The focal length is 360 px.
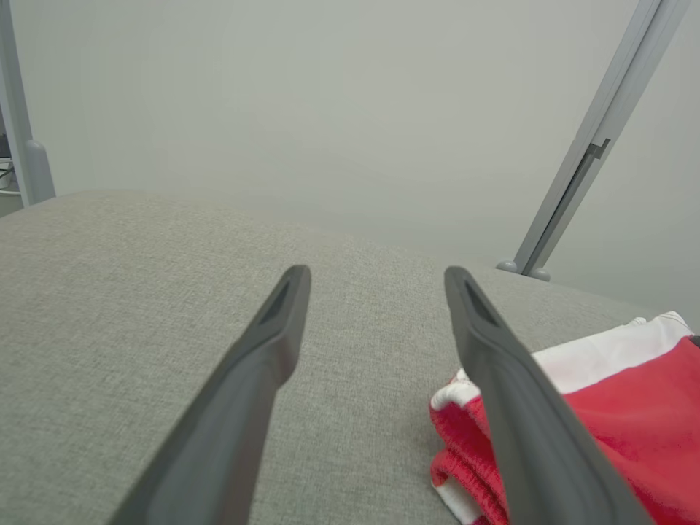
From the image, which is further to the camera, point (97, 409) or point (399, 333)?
point (399, 333)

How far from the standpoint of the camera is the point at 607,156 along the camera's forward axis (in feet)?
1.836

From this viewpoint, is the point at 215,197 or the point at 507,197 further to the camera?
the point at 215,197

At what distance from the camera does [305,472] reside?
17.5 cm

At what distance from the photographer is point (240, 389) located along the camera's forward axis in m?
0.070

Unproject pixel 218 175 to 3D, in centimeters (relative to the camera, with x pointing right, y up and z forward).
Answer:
(-25.2, 16.9, 71.4)

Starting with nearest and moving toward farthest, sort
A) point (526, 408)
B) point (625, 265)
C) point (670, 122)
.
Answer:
1. point (526, 408)
2. point (670, 122)
3. point (625, 265)

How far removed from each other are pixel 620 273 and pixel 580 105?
0.350 meters

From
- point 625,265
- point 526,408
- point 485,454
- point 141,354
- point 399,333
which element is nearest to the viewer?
point 526,408

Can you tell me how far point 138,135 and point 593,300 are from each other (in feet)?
2.615

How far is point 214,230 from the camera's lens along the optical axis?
35.7 centimetres

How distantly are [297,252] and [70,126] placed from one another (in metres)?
0.670

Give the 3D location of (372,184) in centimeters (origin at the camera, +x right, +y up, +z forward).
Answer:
(4.2, 14.6, 66.3)

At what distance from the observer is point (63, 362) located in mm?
207

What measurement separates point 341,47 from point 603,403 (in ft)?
1.908

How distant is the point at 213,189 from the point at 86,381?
58.5 centimetres

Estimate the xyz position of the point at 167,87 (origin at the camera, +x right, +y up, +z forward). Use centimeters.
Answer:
(-32.0, 30.8, 64.7)

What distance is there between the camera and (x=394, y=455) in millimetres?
186

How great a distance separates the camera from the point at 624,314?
0.353 metres

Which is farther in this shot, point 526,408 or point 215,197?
point 215,197

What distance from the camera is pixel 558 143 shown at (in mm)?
561

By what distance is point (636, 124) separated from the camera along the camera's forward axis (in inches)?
20.70

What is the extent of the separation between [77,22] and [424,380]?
80.5 centimetres
